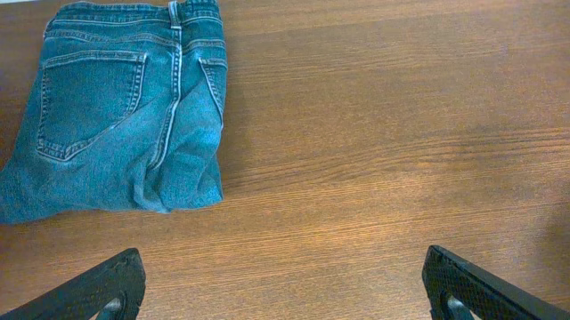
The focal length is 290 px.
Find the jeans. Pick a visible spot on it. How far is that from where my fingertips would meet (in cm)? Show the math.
Where the fingertips would meet: at (282, 263), depth ≈ 9.5 cm
Jeans: at (118, 142), depth ≈ 30.6 cm
Ahead = object depth - fingertip depth = 30.6 - 9.5 = 21.1 cm
Right of the fingertips ≈ -17.7 cm
Down from the fingertips ≈ -5.3 cm
Total distance = √(ahead² + right² + down²) = √(21.1² + (-17.7)² + (-5.3)²) = 28.0 cm
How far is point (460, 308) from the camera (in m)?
0.082
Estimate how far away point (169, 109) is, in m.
0.349
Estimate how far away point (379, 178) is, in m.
0.370
